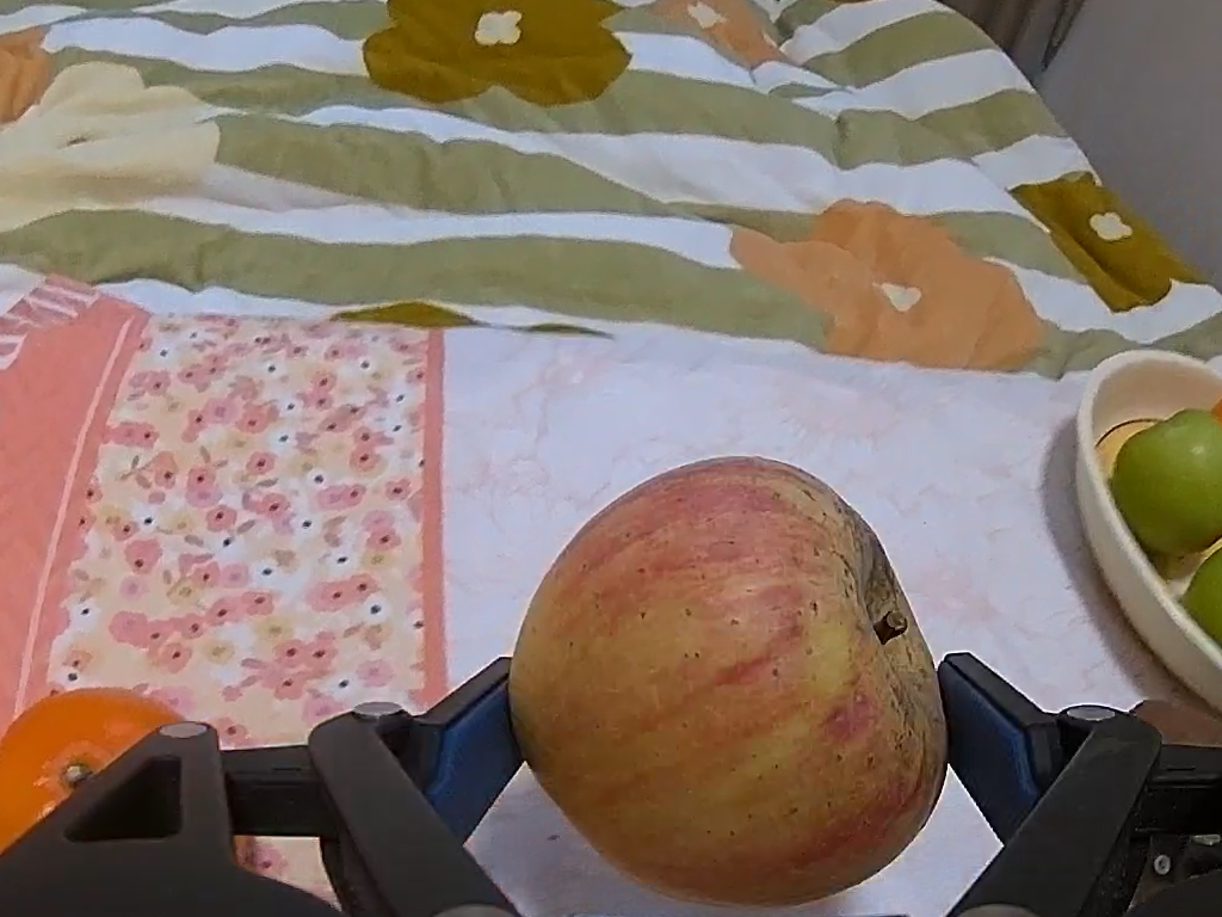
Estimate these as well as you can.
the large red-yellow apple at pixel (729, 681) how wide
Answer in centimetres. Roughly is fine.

6 cm.

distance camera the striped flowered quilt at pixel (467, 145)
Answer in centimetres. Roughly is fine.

68 cm.

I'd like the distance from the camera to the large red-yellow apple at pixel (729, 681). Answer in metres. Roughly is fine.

0.11 m.

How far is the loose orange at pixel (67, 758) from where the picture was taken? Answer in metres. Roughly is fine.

0.13 m.

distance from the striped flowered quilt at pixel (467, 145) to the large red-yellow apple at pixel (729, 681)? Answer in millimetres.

677 mm.

